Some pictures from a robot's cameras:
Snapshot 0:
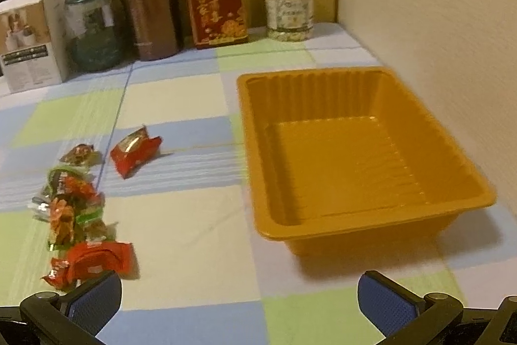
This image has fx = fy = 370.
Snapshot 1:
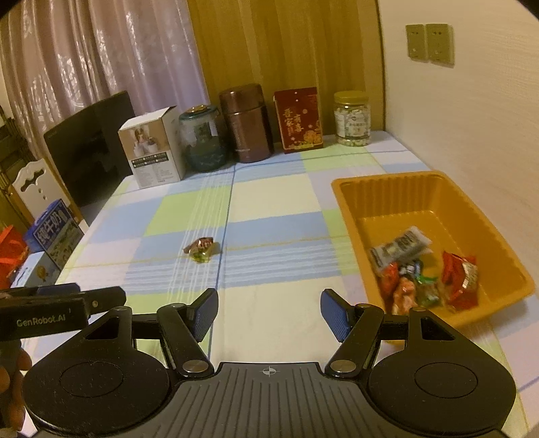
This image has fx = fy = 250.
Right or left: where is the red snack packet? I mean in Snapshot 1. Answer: Right
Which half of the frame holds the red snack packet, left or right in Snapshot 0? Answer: Left
